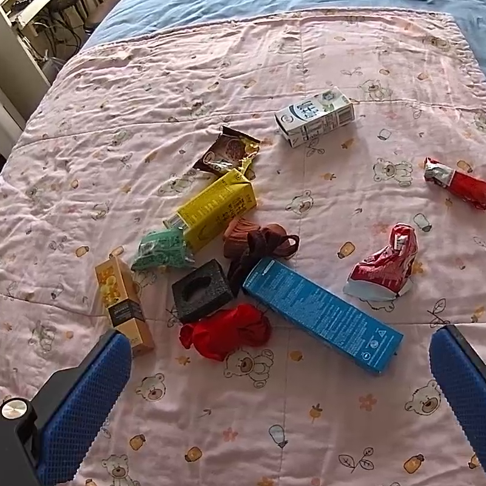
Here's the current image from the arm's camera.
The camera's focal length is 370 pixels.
- Planning a pinch grasp: is the blue box at pixel x=326, y=316 narrower than the 3 cm finger gap?
- Nope
- Depth estimate for the pink bear-print quilt at pixel x=282, y=466, please. (Unit: cm) A rough figure will do.
- 34 cm
